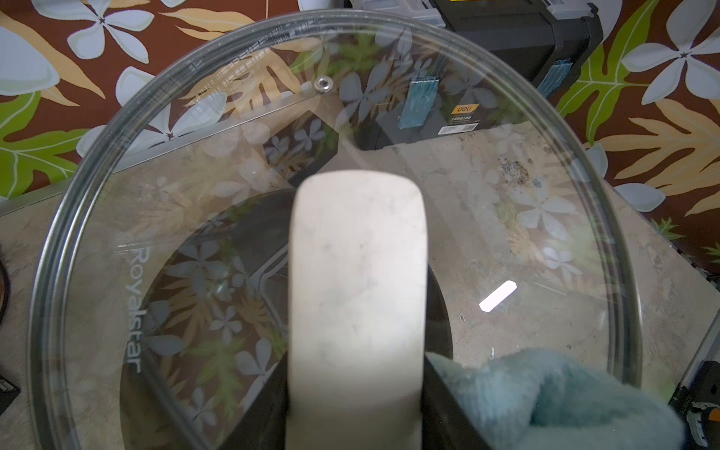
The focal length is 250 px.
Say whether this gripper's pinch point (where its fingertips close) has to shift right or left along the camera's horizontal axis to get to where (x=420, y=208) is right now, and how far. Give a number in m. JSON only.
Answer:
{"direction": "right", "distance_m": 0.017}

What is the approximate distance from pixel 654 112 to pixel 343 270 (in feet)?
2.329

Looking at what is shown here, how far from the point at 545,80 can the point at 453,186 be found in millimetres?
225

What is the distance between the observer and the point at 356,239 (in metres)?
0.066

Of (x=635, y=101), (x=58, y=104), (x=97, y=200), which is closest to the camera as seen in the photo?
(x=97, y=200)

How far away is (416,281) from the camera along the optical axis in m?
0.067

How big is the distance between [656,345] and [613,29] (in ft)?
1.690

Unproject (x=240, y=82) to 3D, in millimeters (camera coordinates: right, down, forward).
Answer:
(-73, -81, 157)

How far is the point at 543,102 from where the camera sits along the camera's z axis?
0.149m

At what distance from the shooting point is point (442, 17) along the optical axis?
33.2 cm

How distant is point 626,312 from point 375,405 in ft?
0.501

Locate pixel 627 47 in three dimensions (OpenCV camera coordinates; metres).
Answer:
(0.491, -0.296, 0.458)

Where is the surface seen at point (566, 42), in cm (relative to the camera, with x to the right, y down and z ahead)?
(31.7, -25.3, 38.2)

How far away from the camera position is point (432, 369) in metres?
0.080

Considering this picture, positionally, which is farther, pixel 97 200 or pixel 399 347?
pixel 97 200

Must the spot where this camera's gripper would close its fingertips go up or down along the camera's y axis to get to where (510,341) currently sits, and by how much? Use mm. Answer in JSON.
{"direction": "down", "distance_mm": 107}

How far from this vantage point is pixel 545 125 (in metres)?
0.153

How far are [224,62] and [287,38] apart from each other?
39mm

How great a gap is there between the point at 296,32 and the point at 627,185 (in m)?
0.738

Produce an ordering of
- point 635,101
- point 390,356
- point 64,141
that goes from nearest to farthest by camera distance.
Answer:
point 390,356, point 64,141, point 635,101

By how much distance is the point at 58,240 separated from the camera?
12.1 cm

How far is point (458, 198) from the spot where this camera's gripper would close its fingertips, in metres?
0.378

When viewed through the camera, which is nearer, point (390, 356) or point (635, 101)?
point (390, 356)

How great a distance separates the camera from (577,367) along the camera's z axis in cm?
7.4

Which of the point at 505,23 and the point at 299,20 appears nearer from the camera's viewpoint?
the point at 299,20

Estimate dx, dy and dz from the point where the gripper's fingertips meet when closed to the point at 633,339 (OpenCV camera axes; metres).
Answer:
(0.141, 0.007, 0.034)

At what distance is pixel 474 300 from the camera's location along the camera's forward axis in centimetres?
37.5
